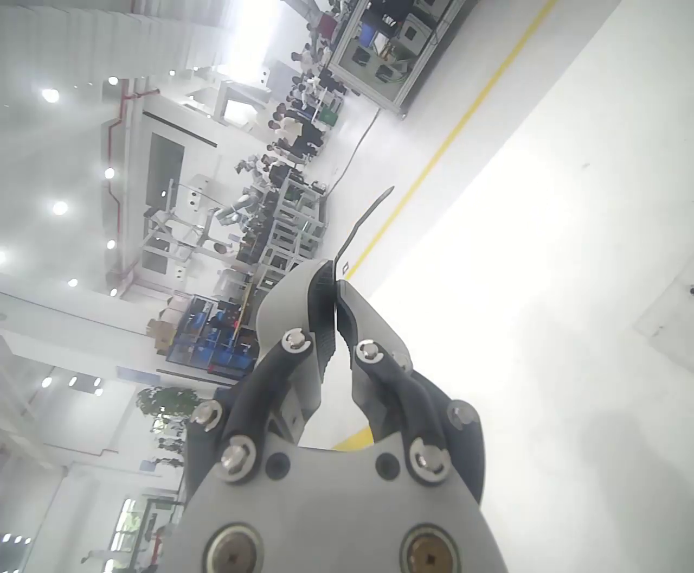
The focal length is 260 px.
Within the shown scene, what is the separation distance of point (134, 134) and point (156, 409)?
6028 millimetres

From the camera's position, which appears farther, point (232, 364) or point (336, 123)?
point (336, 123)

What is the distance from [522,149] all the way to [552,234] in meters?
0.19

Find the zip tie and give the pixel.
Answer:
(365, 217)

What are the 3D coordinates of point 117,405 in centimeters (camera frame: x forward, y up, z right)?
(592.2, -287.1, -528.3)

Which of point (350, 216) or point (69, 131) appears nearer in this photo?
point (350, 216)

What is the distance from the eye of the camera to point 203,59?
6.01 meters

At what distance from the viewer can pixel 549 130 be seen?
394 mm

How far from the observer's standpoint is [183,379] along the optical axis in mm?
4455

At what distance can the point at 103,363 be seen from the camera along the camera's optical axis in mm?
3893

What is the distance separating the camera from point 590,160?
324 mm

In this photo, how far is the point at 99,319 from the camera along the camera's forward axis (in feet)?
13.20

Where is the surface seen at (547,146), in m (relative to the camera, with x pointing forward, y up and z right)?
(0.391, 0.223, 0.336)

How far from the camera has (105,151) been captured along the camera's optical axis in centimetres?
506.1

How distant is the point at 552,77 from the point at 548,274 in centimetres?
161.0

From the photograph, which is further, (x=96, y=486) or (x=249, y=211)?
(x=96, y=486)

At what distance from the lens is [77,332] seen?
3818 mm

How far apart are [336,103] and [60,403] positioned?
10.08 m
